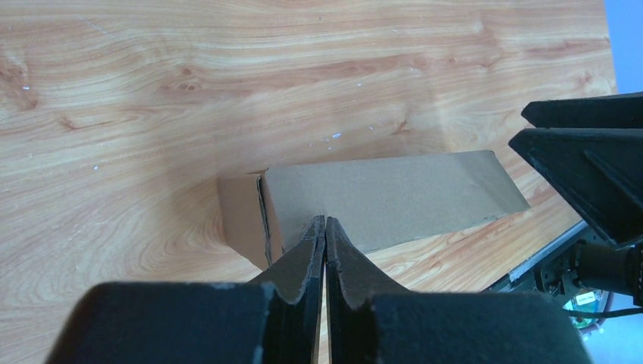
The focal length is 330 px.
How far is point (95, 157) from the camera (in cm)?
19.8
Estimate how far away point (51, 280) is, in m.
0.186
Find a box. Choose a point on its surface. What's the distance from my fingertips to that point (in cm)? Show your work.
Where the fingertips would meet: pixel (324, 223), depth ~ 14.9 cm
Box: pixel (405, 199), depth ~ 17.9 cm
Forward = object depth - fingertip depth = 17.9 - 14.9 = 3.0 cm
Right of the fingertips ~ 4.4 cm
Down from the fingertips ~ -1.0 cm
Total distance = sqrt(forward**2 + right**2 + down**2) = sqrt(3.0**2 + 4.4**2 + (-1.0)**2) = 5.4 cm
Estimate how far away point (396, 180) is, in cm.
18.2
